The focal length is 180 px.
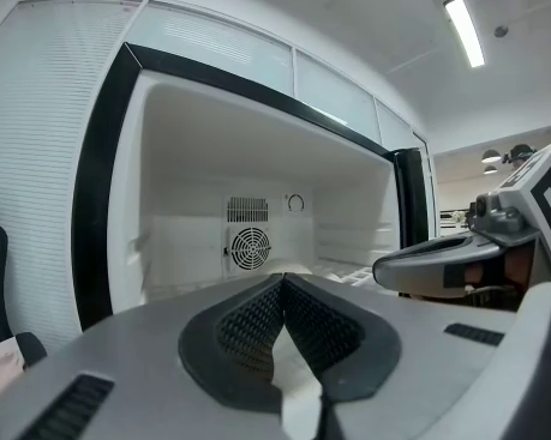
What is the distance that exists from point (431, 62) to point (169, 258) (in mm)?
3266

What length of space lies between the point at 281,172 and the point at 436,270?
0.814ft

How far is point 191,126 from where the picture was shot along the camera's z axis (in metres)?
0.129

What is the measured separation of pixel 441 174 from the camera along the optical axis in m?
2.881

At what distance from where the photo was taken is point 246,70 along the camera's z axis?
80.9 cm

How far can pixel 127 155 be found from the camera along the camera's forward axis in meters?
0.079

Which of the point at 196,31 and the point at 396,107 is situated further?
the point at 396,107

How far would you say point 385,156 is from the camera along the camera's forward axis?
25.7 centimetres

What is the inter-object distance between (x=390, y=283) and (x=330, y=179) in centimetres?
24.9

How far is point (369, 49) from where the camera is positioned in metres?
1.470

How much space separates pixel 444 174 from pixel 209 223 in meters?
4.496

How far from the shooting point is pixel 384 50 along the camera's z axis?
1.427 meters

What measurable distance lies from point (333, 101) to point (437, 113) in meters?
2.781

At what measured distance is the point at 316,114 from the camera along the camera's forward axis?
0.158m

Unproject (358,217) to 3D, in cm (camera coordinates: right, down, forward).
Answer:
(15.9, -0.1, 33.2)

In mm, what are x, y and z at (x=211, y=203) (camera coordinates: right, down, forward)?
(-108, -27, 299)

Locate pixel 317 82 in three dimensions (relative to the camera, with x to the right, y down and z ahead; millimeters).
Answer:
(310, -1011, 1073)

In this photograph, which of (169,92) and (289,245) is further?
(289,245)

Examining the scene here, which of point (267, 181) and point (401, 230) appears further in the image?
point (267, 181)

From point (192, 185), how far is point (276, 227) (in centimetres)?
18.3

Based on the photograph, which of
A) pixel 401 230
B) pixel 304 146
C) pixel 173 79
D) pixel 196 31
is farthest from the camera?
pixel 196 31

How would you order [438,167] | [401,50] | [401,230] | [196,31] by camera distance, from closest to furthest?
[401,230], [196,31], [401,50], [438,167]

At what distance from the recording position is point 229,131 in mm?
147
